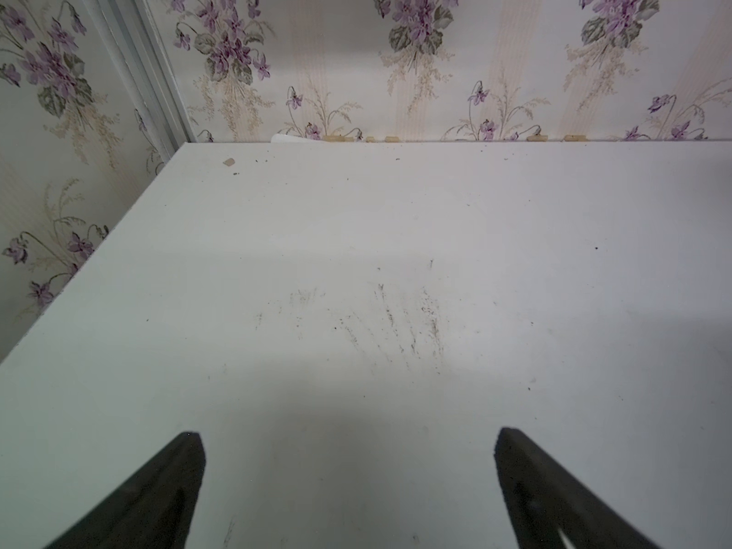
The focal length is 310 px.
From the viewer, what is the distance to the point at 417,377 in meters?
0.192

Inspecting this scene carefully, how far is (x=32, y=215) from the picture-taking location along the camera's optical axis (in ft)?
0.845

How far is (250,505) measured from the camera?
150 mm

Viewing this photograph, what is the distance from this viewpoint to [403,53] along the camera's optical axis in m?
0.360

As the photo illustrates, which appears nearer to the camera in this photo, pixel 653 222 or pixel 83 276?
pixel 83 276

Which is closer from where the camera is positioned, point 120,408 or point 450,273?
point 120,408

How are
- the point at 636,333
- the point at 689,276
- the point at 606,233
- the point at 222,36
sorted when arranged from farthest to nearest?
1. the point at 222,36
2. the point at 606,233
3. the point at 689,276
4. the point at 636,333

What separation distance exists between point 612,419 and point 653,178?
0.272 m

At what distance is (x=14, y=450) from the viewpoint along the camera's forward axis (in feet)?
0.537

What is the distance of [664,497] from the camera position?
0.155m

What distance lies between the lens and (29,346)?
8.07 inches

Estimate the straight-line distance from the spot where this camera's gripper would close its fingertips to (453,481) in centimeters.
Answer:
9.2

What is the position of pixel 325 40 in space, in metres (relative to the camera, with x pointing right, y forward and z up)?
(-0.049, 0.353, 0.255)

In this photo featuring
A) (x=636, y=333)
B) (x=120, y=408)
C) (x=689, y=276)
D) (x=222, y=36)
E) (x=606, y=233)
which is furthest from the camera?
(x=222, y=36)

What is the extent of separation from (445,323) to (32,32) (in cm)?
41.9

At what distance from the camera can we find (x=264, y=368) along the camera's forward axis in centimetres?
19.5

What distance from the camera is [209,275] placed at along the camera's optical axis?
0.247 metres

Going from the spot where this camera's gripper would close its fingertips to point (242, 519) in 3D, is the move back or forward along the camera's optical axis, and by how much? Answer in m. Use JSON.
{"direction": "forward", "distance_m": 0.051}

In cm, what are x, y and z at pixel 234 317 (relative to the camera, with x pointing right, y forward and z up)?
(-9.7, 22.1, -3.0)

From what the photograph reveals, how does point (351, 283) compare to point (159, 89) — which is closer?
point (351, 283)

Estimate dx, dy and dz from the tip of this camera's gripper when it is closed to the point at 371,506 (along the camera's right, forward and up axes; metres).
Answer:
(0.007, 0.055, -0.056)

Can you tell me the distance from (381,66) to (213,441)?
0.393 meters

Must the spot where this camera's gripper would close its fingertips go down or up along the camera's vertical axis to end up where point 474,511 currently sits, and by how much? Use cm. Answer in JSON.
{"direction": "down", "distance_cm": 5.6}

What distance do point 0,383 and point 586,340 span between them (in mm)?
384

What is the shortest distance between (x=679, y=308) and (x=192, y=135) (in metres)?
0.549

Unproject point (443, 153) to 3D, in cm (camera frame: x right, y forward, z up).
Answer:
(8.9, 36.5, 13.3)

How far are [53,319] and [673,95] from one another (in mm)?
664
